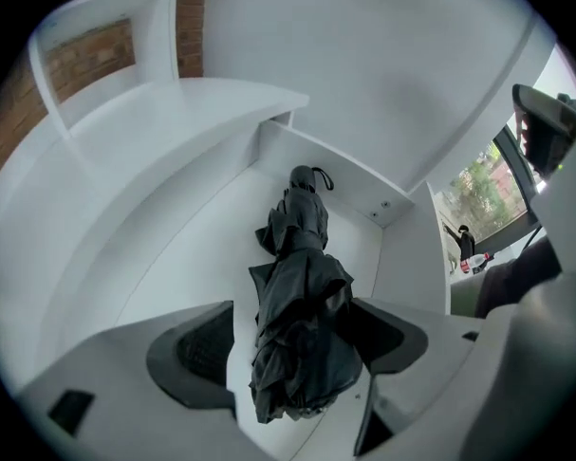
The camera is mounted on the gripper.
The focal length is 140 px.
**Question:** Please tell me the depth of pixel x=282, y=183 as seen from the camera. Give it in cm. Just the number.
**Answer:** 24.9

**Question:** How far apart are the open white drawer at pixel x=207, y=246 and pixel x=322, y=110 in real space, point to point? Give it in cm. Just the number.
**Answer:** 56.3

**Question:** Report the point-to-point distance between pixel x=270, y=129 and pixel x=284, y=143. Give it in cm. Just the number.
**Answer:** 3.3

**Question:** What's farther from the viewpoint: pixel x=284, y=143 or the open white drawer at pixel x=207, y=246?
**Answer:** pixel x=284, y=143

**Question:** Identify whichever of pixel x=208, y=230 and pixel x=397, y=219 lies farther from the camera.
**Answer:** pixel x=397, y=219

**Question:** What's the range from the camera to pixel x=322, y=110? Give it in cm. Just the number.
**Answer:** 42.0

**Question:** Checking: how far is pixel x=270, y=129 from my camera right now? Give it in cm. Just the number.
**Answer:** 21.3

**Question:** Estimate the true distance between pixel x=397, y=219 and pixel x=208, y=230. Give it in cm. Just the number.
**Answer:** 30.7

